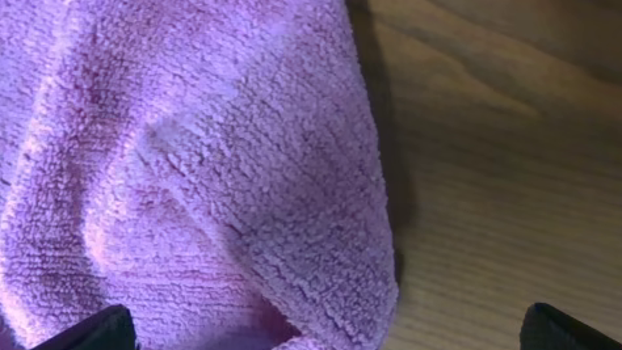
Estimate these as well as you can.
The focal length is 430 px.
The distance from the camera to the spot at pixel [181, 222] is 16 cm.
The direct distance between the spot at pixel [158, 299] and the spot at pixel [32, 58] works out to 11 cm.
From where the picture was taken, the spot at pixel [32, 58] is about 17 cm away.
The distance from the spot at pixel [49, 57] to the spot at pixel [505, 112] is 18 cm.
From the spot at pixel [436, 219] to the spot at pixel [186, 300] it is 10 cm.
